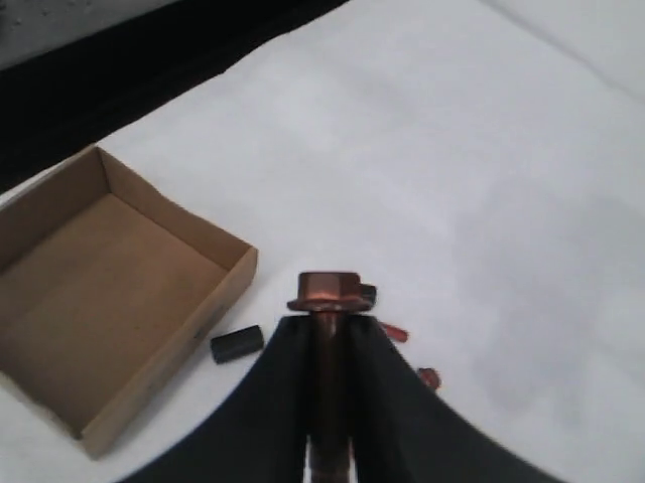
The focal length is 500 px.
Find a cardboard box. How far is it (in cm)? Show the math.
Position in the image: (117, 279)
Edge pixels: (5, 205), (182, 360)
Apparent size = sqrt((182 - 5)**2 + (360 - 205)**2) = 235 px
Physical size ~ 15.1 cm
Distance = focal length * physical size / apparent size = 500 * 15.1 / 235 = 32.1 cm
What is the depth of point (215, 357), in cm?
32.7
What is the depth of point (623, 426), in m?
0.363
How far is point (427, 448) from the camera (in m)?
0.066
